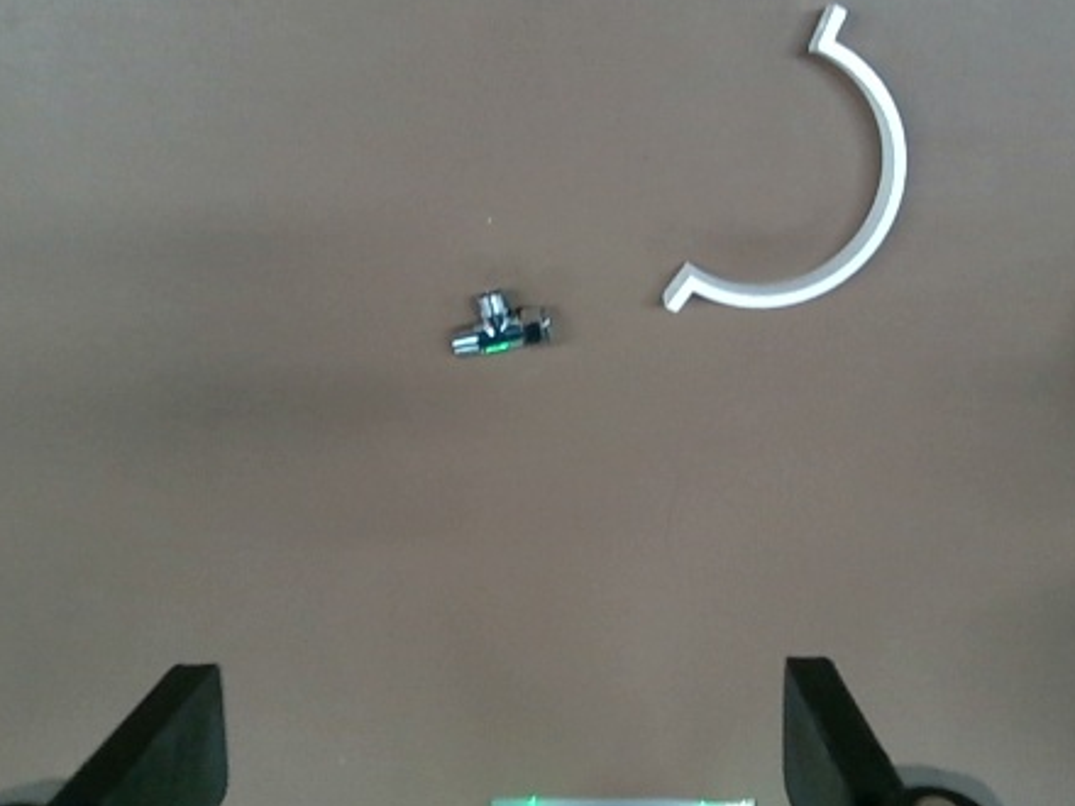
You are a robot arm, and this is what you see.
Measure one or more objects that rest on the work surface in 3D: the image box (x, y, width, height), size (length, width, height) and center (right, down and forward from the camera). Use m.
- metal T-shaped connector: [452, 291, 100, 66], [0.056, 0.038, 0.016], [-0.022, -0.050, 0.577] m

